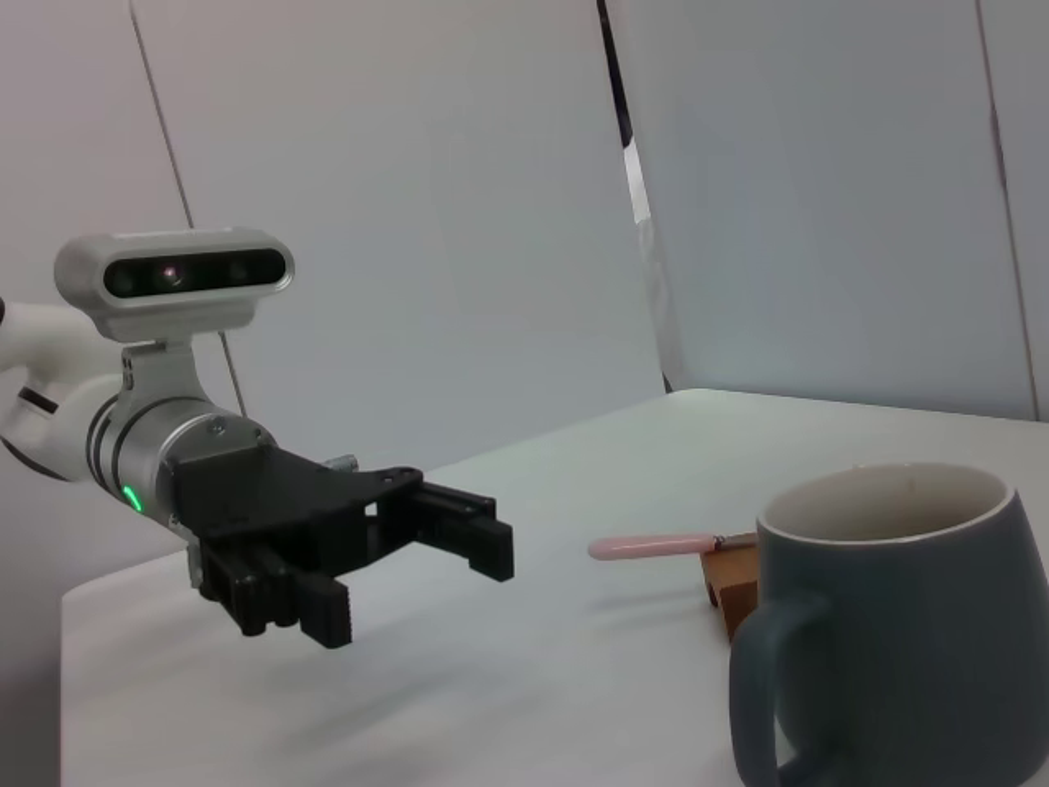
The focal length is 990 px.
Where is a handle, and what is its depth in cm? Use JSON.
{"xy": [628, 548], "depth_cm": 48.2}
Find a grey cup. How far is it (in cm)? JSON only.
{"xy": [894, 643], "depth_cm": 28.1}
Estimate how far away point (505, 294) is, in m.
0.950
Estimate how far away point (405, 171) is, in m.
0.901
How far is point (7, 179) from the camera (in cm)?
78.0
